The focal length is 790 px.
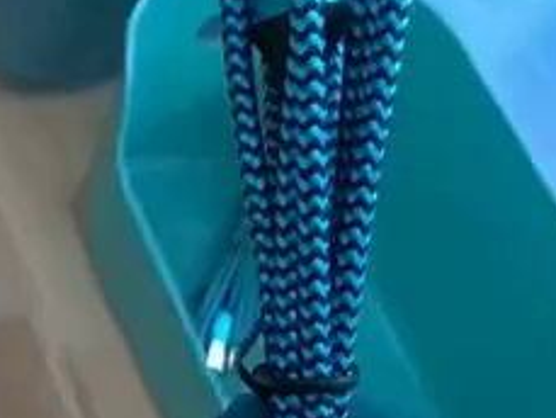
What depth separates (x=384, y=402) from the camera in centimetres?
40.2

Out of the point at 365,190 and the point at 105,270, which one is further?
the point at 105,270

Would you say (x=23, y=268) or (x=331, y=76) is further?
(x=23, y=268)

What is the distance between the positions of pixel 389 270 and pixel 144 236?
0.595 ft

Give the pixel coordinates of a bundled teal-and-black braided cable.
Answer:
[292,142]

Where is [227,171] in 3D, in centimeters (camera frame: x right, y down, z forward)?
(-2.8, -1.9, 42.5)

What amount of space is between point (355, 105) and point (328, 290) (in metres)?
0.022

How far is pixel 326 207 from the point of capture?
0.093 metres

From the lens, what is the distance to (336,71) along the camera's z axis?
0.094 meters

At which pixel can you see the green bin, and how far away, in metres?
(418,268), 0.425 metres

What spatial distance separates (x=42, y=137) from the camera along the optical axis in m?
0.385

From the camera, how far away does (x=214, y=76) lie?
0.379 m

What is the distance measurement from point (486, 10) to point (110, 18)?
87.91 inches

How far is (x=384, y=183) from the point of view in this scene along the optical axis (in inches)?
16.90

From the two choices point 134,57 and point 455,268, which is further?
point 455,268

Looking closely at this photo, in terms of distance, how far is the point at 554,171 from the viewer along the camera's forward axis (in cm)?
220.4

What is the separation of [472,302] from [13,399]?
0.759 ft

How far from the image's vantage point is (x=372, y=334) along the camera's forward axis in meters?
0.422

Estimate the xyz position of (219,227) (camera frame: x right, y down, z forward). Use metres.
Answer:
(-0.030, 0.010, 0.404)
